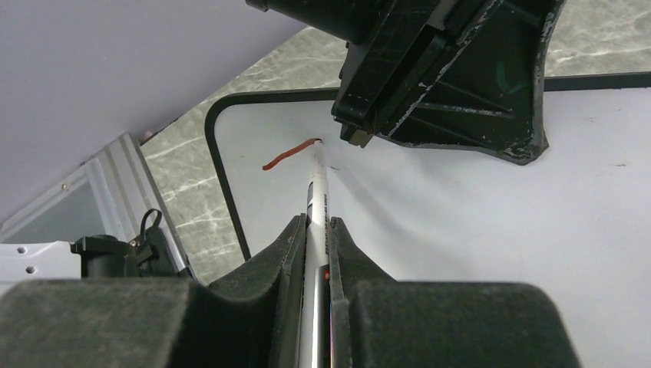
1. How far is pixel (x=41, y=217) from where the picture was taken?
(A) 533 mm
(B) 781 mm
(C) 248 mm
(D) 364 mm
(A)
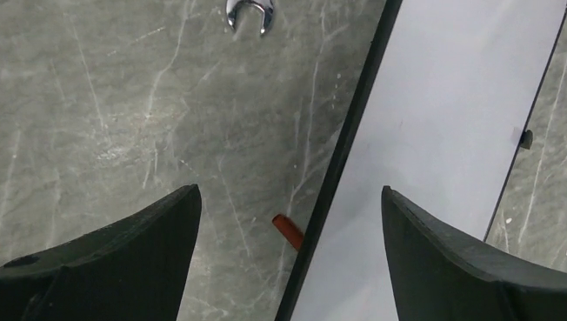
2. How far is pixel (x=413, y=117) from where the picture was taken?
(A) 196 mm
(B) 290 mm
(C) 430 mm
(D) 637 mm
(A)
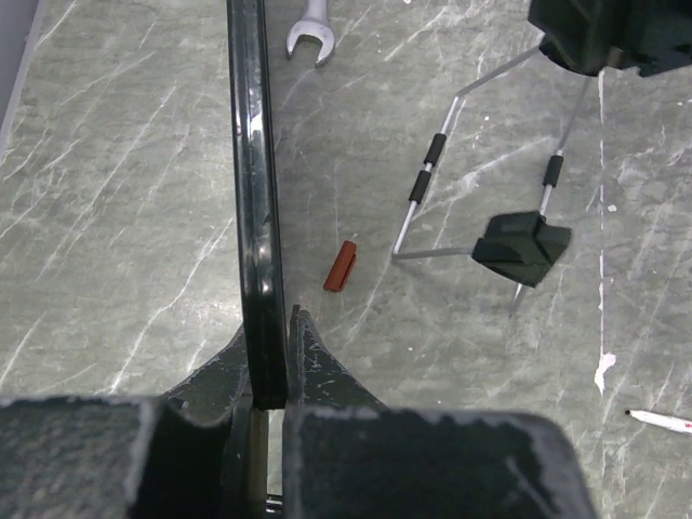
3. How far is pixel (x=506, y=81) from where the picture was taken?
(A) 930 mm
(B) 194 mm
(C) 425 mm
(C)
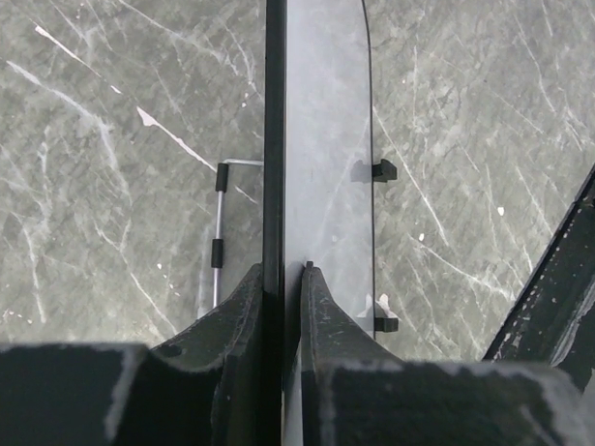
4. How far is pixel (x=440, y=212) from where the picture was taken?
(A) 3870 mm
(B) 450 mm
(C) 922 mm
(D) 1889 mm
(B)
